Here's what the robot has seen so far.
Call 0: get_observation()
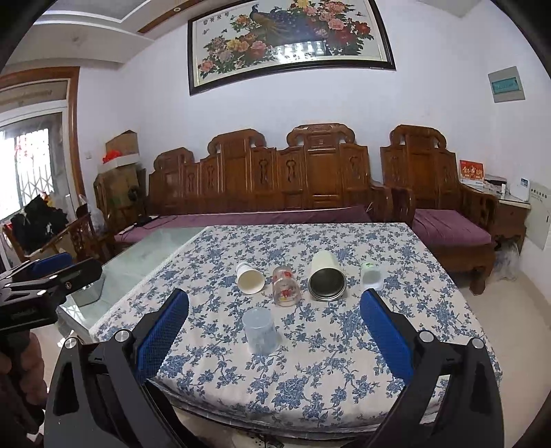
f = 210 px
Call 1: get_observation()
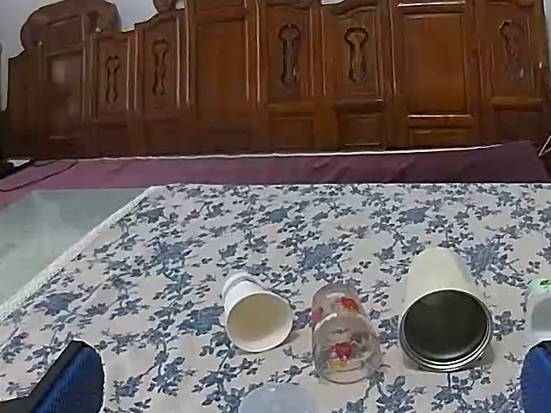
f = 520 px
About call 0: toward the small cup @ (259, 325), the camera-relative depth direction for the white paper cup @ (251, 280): closer
